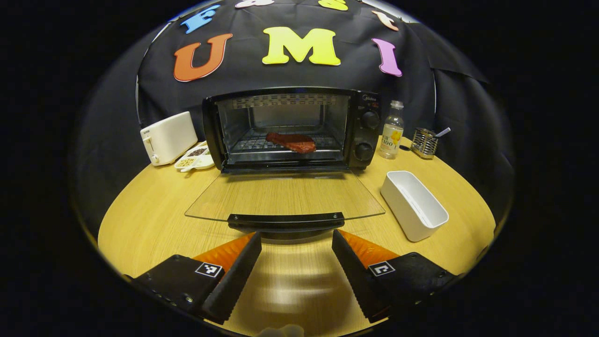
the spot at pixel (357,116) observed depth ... 22.3 centimeters
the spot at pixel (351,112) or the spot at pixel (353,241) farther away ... the spot at pixel (351,112)
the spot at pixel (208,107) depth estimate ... 20.4 centimeters
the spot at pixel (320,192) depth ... 25.1 centimeters
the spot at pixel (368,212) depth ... 20.3 centimeters
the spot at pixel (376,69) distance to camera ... 44.6 centimeters
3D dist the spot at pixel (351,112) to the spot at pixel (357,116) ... 1.3 centimeters
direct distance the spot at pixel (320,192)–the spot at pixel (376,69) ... 67.2 centimeters
